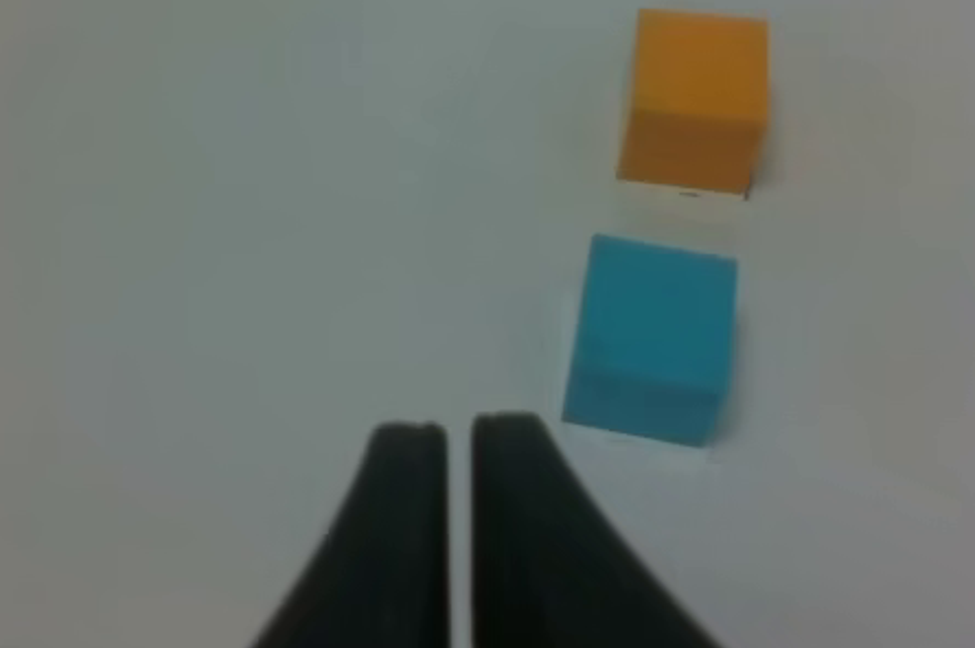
Q1. If the gripper pulled the orange cube at (697, 110) sideways toward itself, which way would the orange cube at (697, 110) slide, right or left, from the camera's view?
A1. left

Q2. To slide the cyan-blue block at (654, 346) toward the centre of the photo, which side of it should you push on, left or right?
A2. right

